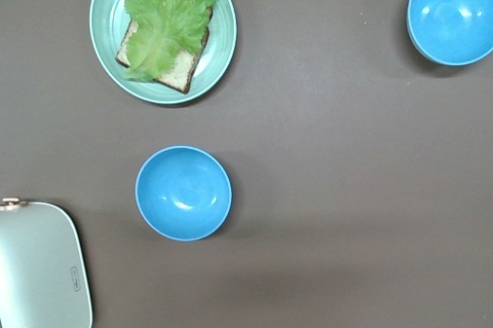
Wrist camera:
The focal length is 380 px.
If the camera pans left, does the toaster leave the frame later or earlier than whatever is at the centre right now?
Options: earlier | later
later
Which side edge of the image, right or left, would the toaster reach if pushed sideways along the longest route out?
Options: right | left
right
